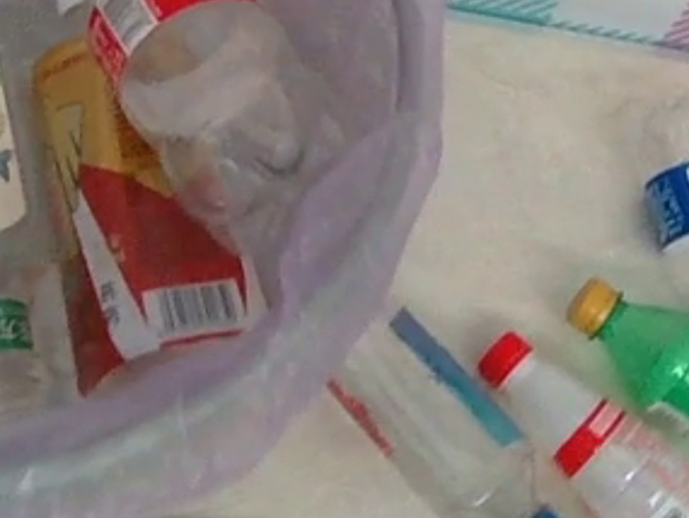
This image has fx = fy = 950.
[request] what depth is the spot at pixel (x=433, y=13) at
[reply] approx. 10.7 inches
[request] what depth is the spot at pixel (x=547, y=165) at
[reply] approx. 23.7 inches
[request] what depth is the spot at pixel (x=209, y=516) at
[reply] approx. 19.3 inches
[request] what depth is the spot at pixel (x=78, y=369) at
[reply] approx. 13.8 inches
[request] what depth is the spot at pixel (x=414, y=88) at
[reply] approx. 10.4 inches
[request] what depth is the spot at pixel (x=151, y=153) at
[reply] approx. 13.8 inches
